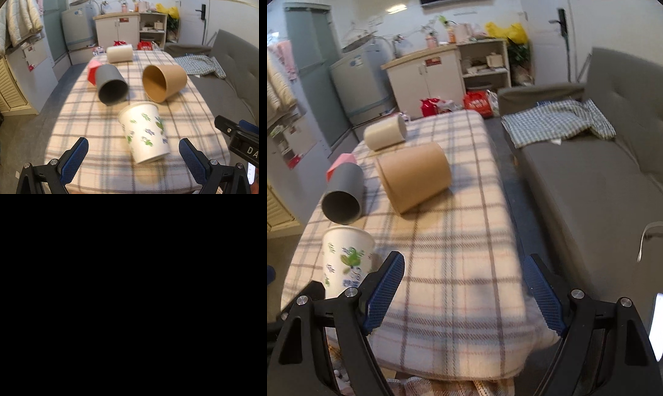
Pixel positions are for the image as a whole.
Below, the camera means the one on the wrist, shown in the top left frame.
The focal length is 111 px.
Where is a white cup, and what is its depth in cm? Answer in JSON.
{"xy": [143, 133], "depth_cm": 14.3}
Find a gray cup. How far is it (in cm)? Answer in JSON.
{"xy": [110, 86], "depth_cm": 29.6}
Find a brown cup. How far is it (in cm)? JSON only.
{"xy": [162, 83], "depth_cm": 30.3}
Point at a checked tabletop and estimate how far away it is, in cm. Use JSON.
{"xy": [87, 120], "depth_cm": 23.0}
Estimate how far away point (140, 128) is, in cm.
14.8
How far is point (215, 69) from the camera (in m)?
0.772
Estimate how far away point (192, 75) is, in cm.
73.6
